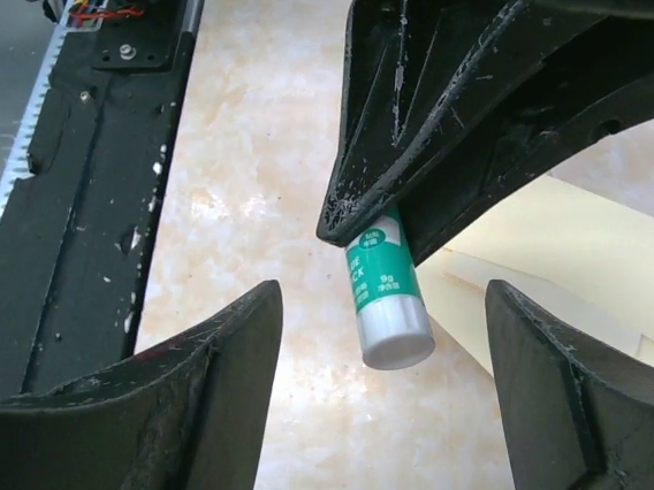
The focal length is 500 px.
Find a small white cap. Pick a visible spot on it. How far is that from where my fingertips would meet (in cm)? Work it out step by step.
Where the fingertips would meet: at (384, 293), depth ≈ 14.9 cm
Small white cap: at (392, 319), depth ≈ 12.7 cm
Forward = object depth − fingertip depth = 12.7 − 14.9 = -2.2 cm
Right of the fingertips ≈ 0.3 cm
Down from the fingertips ≈ 0.4 cm
Straight-line distance = √(forward² + right² + down²) = √((-2.2)² + 0.3² + 0.4²) = 2.3 cm
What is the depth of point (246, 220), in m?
0.382
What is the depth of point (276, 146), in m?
0.408
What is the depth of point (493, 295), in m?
0.141
